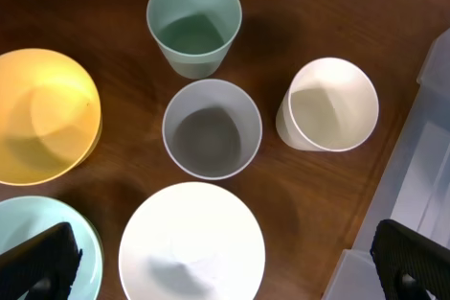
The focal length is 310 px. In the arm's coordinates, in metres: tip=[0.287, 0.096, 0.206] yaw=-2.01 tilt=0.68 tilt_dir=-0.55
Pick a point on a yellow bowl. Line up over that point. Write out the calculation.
Yellow bowl: at (29, 121)
Spot straight below the gripper: (209, 210)
Gap right in the image ≈ -0.178 m
Gap up in the image ≈ 0.083 m
Image right, in the arm's axes = (cos(yaw), sin(yaw)) = (cos(-2.01), sin(-2.01)) = (-0.425, -0.905)
Image up, in the arm's axes = (-sin(yaw), cos(yaw)) = (0.905, -0.425)
Move = gap right × image right + gap up × image up = -0.178 × (-0.425, -0.905) + 0.083 × (0.905, -0.425) = (0.151, 0.126) m
Target = tip + move = (0.287, 0.096) + (0.151, 0.126) = (0.438, 0.222) m
Length of the move = √(0.151² + 0.126²) = 0.197 m
Lined up to begin with (within 0.02 m)? 0.197 ≥ 0.02, so no
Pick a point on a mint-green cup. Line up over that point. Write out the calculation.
Mint-green cup: at (194, 12)
Spot straight below the gripper: (209, 210)
Gap right in the image ≈ -0.019 m
Gap up in the image ≈ 0.188 m
Image right, in the arm's axes = (cos(yaw), sin(yaw)) = (cos(-2.01), sin(-2.01)) = (-0.425, -0.905)
Image up, in the arm's axes = (-sin(yaw), cos(yaw)) = (0.905, -0.425)
Move = gap right × image right + gap up × image up = -0.019 × (-0.425, -0.905) + 0.188 × (0.905, -0.425) = (0.178, -0.063) m
Target = tip + move = (0.287, 0.096) + (0.178, -0.063) = (0.465, 0.033) m
Length of the move = √(0.178² + (-0.063)²) = 0.189 m
Lined up to begin with (within 0.02 m)? 0.189 ≥ 0.02, so no
